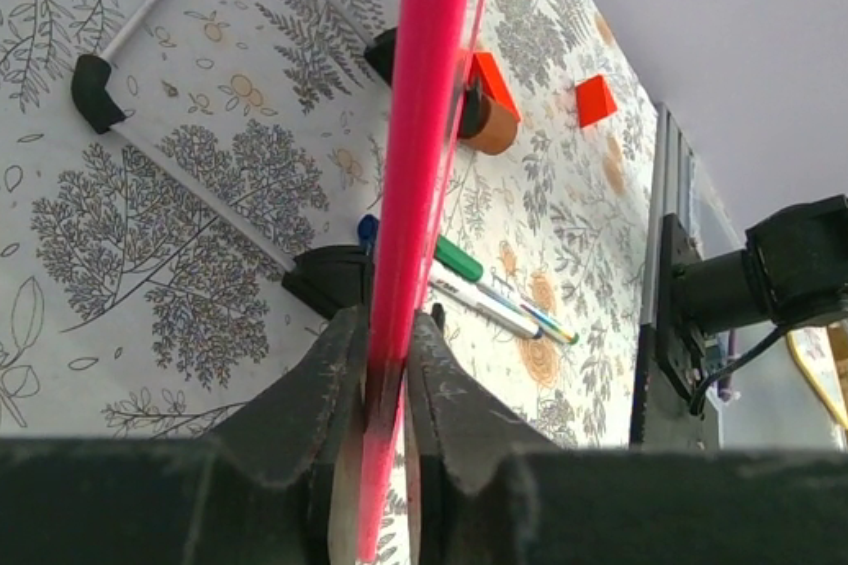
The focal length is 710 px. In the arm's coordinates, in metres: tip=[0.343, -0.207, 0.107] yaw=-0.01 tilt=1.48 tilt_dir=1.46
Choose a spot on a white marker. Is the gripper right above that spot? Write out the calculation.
White marker: at (452, 287)
Spot straight below the gripper: (143, 422)
Error right in the picture ≈ 0.145 m
Error up in the picture ≈ 0.100 m
Picture right, in the arm's axes = (cos(yaw), sin(yaw)) = (cos(-0.01), sin(-0.01)) = (1.000, -0.010)
Picture up, in the arm's axes = (-sin(yaw), cos(yaw)) = (0.010, 1.000)
Move = error right × picture right + error up × picture up = 0.145 × (1.000, -0.010) + 0.100 × (0.010, 1.000) = (0.146, 0.099) m
Goal = tip + move = (0.343, -0.207) + (0.146, 0.099) = (0.489, -0.108) m
Distance to move = √(0.146² + 0.099²) = 0.176 m
Lined up (within 0.02 m)? 0.176 ≥ 0.02, so no
